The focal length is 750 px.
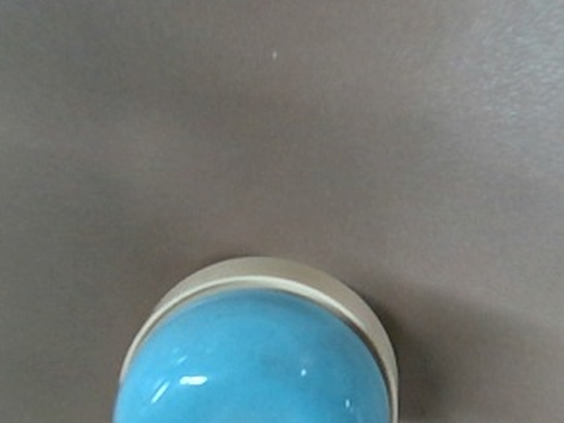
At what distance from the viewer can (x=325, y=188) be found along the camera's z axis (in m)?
0.168

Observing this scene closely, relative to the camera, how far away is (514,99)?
15.8cm

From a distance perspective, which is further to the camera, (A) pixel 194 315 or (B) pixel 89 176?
(B) pixel 89 176

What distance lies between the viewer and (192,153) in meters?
0.170

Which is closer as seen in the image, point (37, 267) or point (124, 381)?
point (124, 381)

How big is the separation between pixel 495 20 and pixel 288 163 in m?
0.055

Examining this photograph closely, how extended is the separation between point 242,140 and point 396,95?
0.117ft

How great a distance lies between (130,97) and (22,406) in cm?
8.1

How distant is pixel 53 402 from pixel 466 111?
4.74 inches

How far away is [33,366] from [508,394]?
0.114 metres

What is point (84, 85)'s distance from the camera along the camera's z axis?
0.169m

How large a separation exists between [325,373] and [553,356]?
62 mm

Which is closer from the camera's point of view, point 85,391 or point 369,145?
point 369,145

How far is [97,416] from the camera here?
18.8 cm

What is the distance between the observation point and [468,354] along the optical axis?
0.173 meters

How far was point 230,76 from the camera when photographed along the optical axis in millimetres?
165

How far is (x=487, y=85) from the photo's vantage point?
158 millimetres

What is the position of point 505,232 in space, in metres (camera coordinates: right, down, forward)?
(0.050, 0.005, 0.165)

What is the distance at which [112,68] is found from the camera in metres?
0.167

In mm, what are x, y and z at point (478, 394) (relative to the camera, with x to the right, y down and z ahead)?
(47, 43, 175)

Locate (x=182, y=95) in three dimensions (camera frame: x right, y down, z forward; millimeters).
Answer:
(-22, -26, 167)
